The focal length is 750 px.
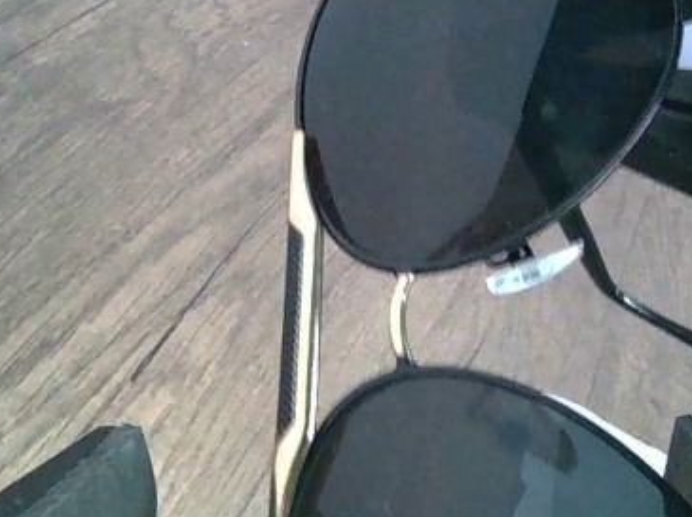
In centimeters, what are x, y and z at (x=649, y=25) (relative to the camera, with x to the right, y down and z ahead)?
(4.2, -3.2, 9.6)

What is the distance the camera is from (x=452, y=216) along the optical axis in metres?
0.098

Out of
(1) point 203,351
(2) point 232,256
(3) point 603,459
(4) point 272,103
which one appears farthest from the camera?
(4) point 272,103

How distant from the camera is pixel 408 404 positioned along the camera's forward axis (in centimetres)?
9.4

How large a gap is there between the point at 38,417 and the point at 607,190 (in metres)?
0.312

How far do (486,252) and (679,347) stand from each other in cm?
32.5

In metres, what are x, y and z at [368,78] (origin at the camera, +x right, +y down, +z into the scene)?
(0.003, -0.027, 0.109)

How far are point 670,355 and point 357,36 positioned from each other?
1.040ft

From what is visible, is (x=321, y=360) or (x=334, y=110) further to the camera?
(x=321, y=360)

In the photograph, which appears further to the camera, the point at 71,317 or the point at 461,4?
the point at 71,317

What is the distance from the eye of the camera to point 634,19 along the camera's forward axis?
9.8cm

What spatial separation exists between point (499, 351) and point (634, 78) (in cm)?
24.0

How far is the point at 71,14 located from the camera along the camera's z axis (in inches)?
12.09

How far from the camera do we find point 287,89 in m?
0.340

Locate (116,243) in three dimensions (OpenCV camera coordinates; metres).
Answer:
(-0.081, -0.006, 0.270)

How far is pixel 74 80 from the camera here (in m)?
0.293

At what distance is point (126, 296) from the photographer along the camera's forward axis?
26.2 centimetres

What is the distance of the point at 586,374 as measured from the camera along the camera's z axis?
0.339 meters

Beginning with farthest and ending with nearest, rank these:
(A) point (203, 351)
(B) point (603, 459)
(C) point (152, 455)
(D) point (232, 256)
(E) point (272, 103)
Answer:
(E) point (272, 103) → (D) point (232, 256) → (A) point (203, 351) → (C) point (152, 455) → (B) point (603, 459)

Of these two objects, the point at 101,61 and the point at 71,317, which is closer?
the point at 71,317

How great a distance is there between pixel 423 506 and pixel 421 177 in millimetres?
42

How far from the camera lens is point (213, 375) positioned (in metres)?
0.262
